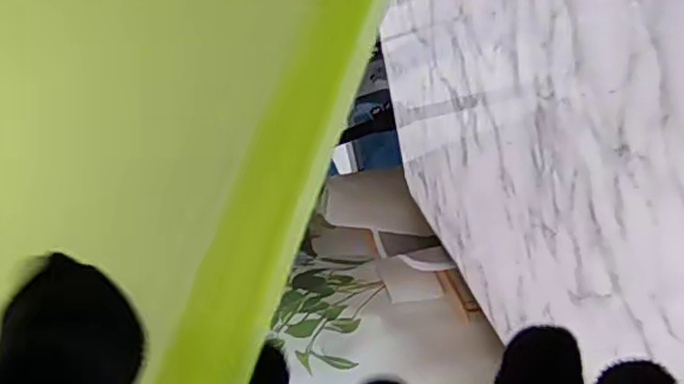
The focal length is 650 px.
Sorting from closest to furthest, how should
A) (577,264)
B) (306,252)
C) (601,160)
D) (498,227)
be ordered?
1. (601,160)
2. (577,264)
3. (498,227)
4. (306,252)

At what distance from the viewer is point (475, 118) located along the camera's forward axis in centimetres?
54.9

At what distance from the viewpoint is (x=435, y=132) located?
707 millimetres

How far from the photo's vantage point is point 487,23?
0.469 m

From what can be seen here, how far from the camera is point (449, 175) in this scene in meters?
0.691

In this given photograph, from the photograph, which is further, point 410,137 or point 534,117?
point 410,137

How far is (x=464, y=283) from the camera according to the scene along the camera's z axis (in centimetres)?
74.8

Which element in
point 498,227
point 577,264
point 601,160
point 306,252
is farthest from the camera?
point 306,252

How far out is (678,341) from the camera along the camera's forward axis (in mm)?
306

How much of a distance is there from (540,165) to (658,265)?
135mm

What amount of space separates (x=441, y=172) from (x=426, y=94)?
0.085 meters

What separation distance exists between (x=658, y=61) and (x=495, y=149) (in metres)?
0.242

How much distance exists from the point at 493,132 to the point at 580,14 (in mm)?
185

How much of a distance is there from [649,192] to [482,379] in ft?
1.254

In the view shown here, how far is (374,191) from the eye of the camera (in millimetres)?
957

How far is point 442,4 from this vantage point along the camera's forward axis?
22.10 inches

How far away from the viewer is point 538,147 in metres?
0.426

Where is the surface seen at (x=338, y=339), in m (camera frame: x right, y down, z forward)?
(-0.004, 0.160, 0.692)

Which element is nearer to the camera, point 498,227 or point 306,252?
point 498,227

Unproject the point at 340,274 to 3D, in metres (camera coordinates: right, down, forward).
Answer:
(-0.001, 0.098, 0.761)

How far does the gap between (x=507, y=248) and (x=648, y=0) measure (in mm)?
298

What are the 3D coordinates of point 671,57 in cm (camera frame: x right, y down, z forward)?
(13.0, -5.2, 26.6)

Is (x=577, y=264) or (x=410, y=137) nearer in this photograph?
(x=577, y=264)
